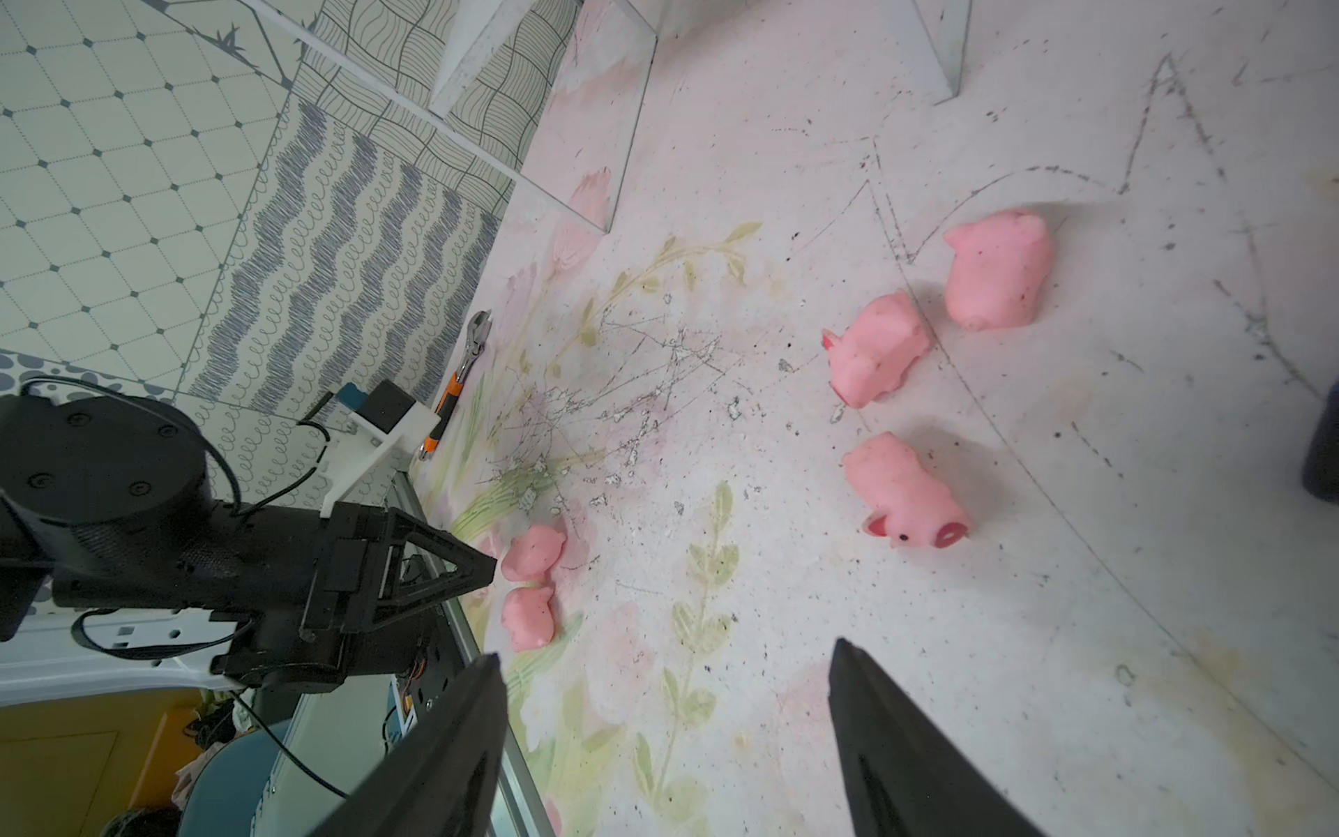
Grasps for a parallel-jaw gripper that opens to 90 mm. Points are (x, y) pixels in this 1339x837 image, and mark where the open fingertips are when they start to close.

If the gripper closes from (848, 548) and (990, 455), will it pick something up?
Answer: Yes

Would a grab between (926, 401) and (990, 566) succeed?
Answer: No

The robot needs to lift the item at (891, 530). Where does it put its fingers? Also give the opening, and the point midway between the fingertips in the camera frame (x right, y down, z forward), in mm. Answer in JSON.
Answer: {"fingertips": [[854, 526], [976, 462]], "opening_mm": 52, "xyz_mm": [99, 32, 186]}

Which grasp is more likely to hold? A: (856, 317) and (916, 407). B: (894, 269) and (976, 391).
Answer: A

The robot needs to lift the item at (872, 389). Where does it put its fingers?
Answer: [[852, 303], [928, 421]]

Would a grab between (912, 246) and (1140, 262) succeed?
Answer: Yes

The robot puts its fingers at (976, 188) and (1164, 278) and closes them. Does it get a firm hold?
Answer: No

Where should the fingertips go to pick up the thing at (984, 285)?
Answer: [[941, 237], [1071, 339]]

